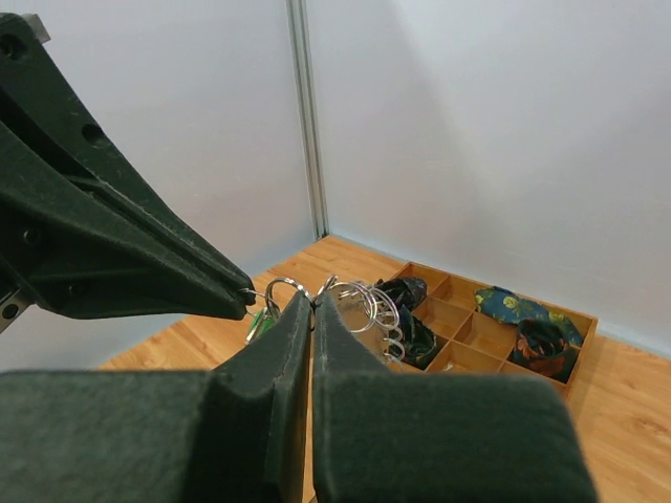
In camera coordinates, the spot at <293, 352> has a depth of 9 centimeters.
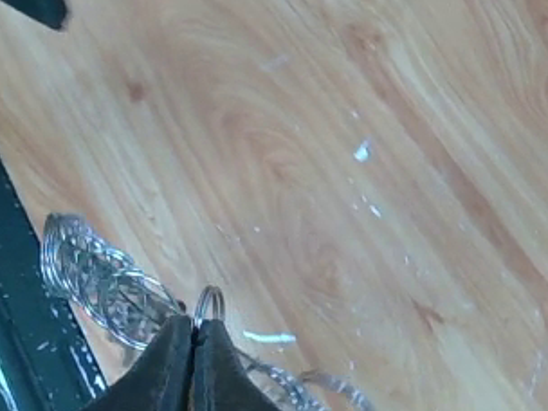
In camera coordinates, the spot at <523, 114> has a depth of 47 centimeters.
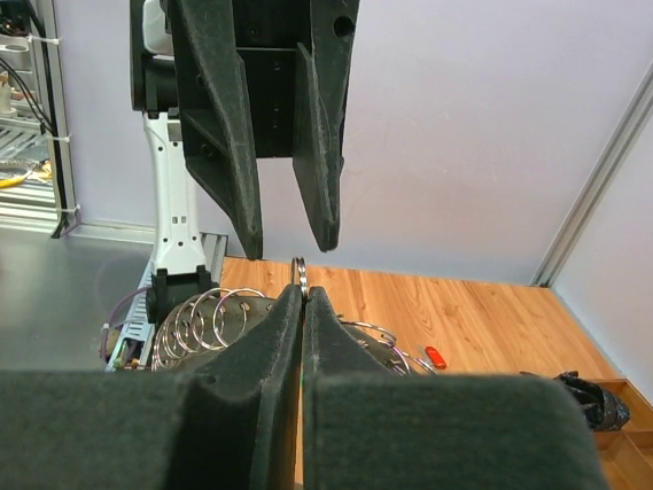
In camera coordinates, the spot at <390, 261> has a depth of 97 centimeters.
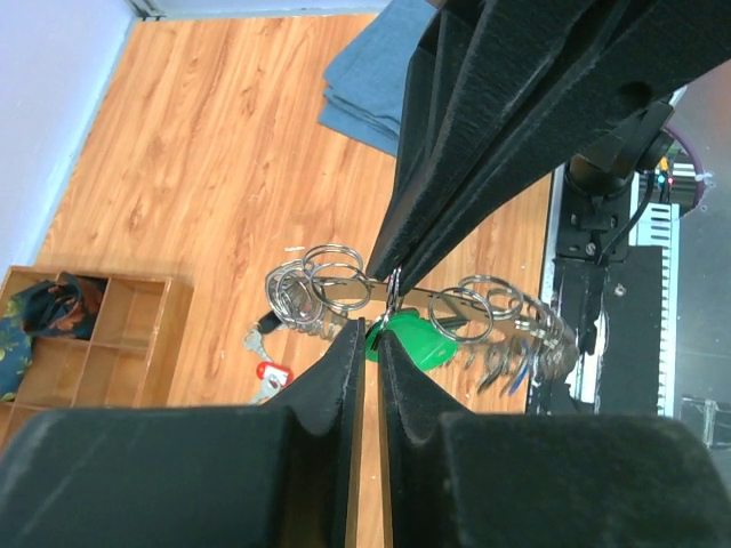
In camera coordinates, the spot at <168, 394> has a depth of 54 centimeters.
